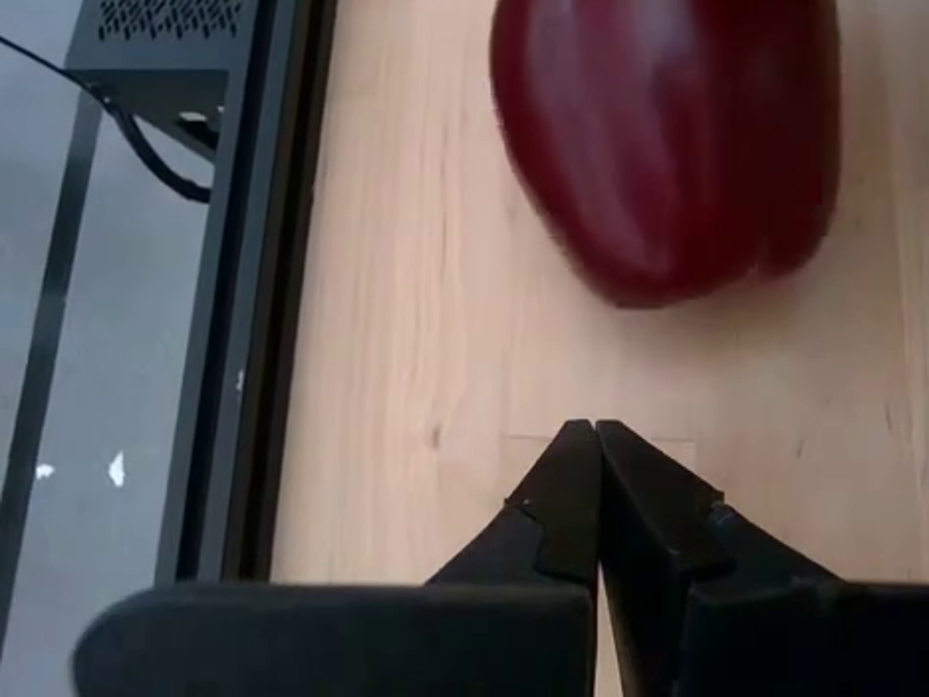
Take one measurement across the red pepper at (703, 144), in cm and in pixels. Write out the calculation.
Physical span ≈ 6.6 cm
Edge pixels: (507, 144), (840, 144)
Span in the image = 840 - 507 = 333 px
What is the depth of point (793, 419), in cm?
15.0
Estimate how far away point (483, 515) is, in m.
0.162
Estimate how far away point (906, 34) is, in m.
0.161
